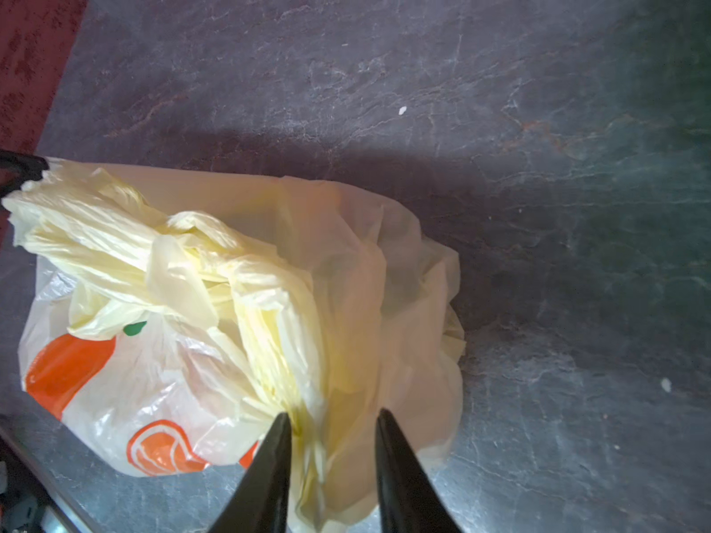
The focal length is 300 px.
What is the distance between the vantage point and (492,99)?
0.23 m

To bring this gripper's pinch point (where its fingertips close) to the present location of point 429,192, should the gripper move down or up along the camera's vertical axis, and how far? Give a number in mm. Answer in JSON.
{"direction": "up", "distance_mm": 102}

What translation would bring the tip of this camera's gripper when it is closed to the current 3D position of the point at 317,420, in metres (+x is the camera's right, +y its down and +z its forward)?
(-0.003, -0.004, -0.003)

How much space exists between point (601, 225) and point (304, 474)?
8.33 inches

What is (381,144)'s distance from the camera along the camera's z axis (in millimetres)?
254

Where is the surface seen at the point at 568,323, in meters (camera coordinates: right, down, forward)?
(0.127, 0.032, 0.192)

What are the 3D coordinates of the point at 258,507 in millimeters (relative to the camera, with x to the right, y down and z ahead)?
(-20, 47, 61)

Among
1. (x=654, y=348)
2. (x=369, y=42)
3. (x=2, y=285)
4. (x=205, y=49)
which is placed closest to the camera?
(x=654, y=348)

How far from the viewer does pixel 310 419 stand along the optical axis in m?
0.09

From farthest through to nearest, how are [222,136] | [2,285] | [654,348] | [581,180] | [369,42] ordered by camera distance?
[2,285], [222,136], [369,42], [581,180], [654,348]

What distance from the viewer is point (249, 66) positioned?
12.88 inches

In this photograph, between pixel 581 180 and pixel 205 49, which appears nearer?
pixel 581 180

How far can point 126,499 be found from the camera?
28.0 cm

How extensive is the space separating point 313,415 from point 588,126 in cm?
23.7

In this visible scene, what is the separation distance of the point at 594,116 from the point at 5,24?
0.87m

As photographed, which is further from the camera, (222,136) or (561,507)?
(222,136)

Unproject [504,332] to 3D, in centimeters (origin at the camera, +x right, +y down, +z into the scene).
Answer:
(9.4, 4.0, 20.2)

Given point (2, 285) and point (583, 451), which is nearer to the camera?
point (583, 451)

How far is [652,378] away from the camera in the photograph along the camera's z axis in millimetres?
176

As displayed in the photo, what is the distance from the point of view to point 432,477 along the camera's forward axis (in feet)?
0.66

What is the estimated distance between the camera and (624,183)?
0.20 metres

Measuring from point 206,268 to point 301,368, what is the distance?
47 millimetres

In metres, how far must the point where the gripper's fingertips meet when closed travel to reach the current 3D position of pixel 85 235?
0.12

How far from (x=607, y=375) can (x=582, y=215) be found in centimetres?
8.9

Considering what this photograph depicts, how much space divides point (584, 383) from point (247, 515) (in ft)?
0.65

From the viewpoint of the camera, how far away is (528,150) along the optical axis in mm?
216

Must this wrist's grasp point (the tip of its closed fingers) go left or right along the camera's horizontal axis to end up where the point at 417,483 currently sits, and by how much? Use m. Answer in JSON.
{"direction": "right", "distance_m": 0.023}
